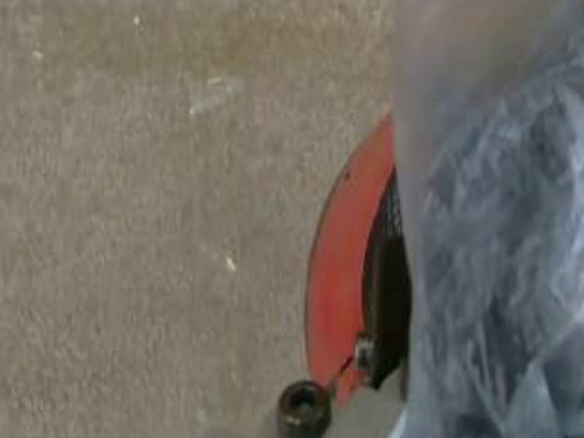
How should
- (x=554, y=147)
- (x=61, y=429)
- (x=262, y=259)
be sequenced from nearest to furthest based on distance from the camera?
(x=554, y=147), (x=61, y=429), (x=262, y=259)

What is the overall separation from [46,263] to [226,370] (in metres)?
0.13

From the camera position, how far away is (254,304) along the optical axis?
450mm

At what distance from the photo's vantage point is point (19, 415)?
0.41 meters

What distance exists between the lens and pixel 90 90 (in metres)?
0.46

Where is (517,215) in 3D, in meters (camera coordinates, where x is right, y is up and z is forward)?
(0.032, 0.000, 0.082)

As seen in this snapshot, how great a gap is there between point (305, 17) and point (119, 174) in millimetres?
176

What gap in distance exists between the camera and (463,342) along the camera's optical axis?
0.280 ft

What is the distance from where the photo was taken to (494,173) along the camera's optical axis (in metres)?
0.08

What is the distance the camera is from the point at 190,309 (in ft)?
1.45

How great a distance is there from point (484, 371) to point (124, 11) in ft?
1.46

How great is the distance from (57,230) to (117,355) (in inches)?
2.98

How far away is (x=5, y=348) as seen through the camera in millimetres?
416

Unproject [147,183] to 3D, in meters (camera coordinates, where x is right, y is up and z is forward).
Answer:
(-0.100, 0.019, 0.454)

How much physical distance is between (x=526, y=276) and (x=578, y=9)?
0.03m

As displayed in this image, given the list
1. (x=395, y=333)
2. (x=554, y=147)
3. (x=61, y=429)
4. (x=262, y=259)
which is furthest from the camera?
(x=262, y=259)

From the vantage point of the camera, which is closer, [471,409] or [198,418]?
[471,409]

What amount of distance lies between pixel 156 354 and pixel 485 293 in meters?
0.37

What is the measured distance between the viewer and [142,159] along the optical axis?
1.503ft

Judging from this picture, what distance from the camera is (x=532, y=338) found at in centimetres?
8.1

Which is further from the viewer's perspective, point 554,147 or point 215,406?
point 215,406

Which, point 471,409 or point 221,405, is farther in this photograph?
point 221,405

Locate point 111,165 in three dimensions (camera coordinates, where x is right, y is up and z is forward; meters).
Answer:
(-0.124, 0.028, 0.453)
